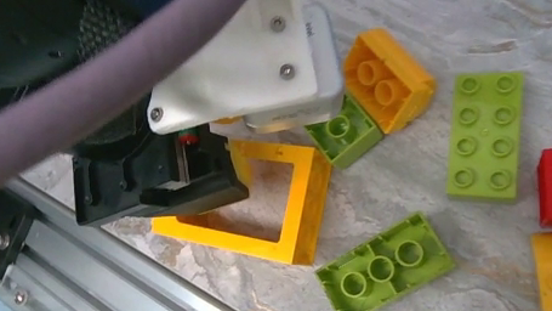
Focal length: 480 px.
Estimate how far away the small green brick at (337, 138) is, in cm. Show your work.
Real size ≈ 3.2 cm
Edge pixels: (321, 151), (366, 115)
Size in the image = √((366 - 321)² + (151 - 115)²) = 58 px
Distance = focal length · real size / size in the image = 480 · 3.2 / 58 = 26.5 cm
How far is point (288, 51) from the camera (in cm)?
16.4
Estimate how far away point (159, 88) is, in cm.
18.4
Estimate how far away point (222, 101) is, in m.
0.173
